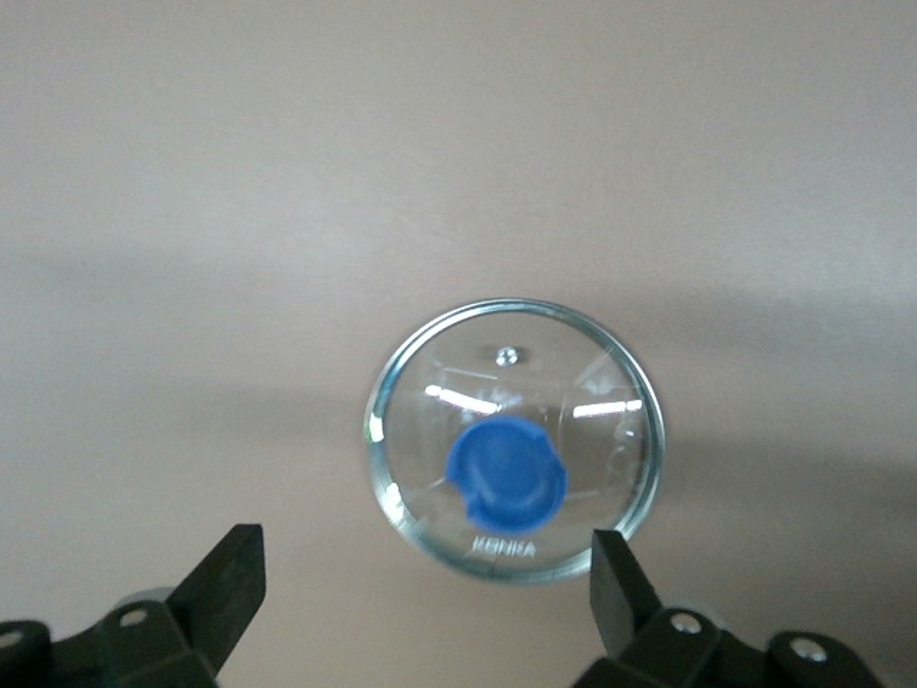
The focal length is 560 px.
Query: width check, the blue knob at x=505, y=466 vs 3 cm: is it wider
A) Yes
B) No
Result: A) Yes
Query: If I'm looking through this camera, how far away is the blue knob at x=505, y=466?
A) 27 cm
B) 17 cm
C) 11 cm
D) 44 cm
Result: A) 27 cm
